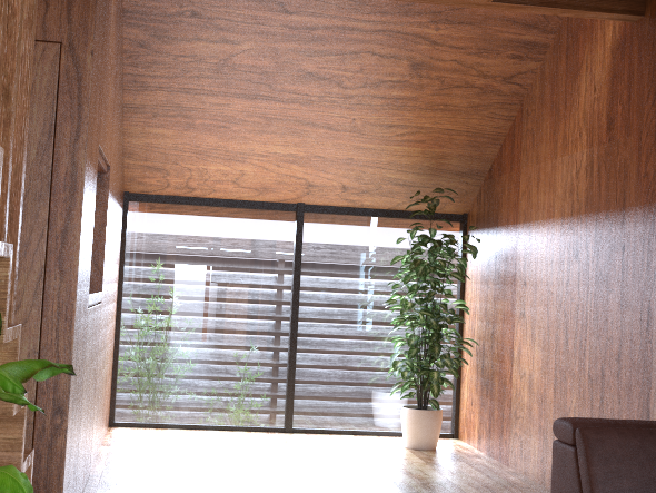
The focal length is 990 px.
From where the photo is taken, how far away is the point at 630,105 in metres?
4.55

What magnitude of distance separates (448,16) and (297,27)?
2.71ft

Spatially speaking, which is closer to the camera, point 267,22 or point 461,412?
point 267,22

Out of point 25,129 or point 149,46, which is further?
point 149,46

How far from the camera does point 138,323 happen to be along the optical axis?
659 centimetres

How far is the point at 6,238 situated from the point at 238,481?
10.1 feet

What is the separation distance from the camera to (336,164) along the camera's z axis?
6.41 meters

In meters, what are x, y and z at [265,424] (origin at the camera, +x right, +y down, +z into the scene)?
(-0.43, 1.20, 6.70)

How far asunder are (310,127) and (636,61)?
2184mm

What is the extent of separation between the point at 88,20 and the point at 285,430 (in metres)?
3.76

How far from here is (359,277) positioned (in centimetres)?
684

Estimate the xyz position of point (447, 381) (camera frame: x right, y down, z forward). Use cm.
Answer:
(76, 85, 633)

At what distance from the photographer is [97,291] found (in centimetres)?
498

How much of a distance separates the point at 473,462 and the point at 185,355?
202 cm

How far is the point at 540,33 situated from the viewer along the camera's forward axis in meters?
5.48

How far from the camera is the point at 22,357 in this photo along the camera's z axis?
3545 millimetres

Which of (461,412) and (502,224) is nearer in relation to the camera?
(502,224)

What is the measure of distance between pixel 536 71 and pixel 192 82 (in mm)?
2001

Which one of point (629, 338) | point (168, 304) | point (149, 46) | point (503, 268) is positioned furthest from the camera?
point (168, 304)

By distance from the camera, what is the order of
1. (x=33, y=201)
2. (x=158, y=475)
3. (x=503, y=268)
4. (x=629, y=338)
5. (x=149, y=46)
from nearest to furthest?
(x=33, y=201), (x=629, y=338), (x=158, y=475), (x=149, y=46), (x=503, y=268)

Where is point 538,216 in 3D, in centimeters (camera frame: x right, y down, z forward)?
(119, -17, 561)

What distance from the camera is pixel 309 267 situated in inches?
267

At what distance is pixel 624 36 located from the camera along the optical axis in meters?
4.65
